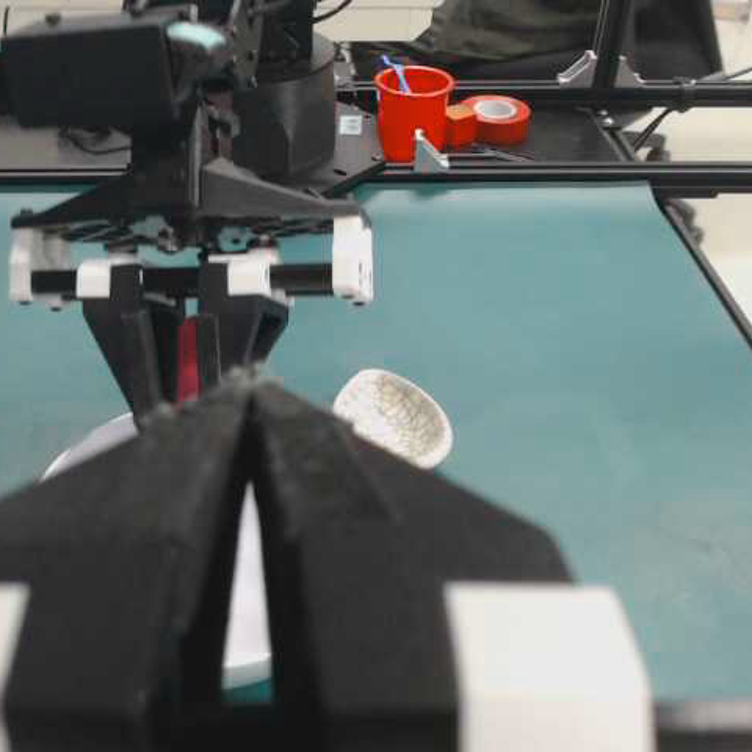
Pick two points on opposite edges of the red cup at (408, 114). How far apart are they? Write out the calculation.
Physical span ≈ 5.5 cm
Opposite edges: (378, 114), (445, 114)
Apparent span = 445 - 378 = 67 px
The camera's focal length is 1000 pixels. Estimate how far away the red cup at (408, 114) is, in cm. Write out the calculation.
Depth = focal length * physical span / apparent span = 1000 * 5.5 / 67 = 82.1 cm
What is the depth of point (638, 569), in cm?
48.1
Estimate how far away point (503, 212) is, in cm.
75.2
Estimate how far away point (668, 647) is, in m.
0.44
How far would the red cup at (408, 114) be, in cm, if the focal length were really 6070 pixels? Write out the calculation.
Depth = focal length * physical span / apparent span = 6070 * 5.5 / 67 = 498.3 cm
